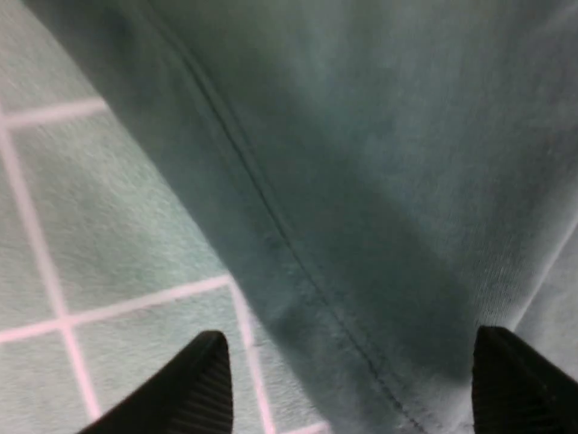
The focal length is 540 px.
the spot at pixel (272, 125) camera range:
140 millimetres
camera depth of the spot at pixel (501, 202):
151 millimetres
the spot at pixel (554, 306) z-depth:
162 millimetres
sensor-to-spot at pixel (389, 219) distance:
149 millimetres
the spot at pixel (315, 378)–the spot at pixel (159, 32) distance:
100 millimetres
point-to-point distance the spot at pixel (206, 253)–the spot at pixel (272, 125):
37 millimetres
the spot at pixel (315, 378) depth:
157 millimetres
distance from camera to the spot at pixel (206, 253):
145 millimetres
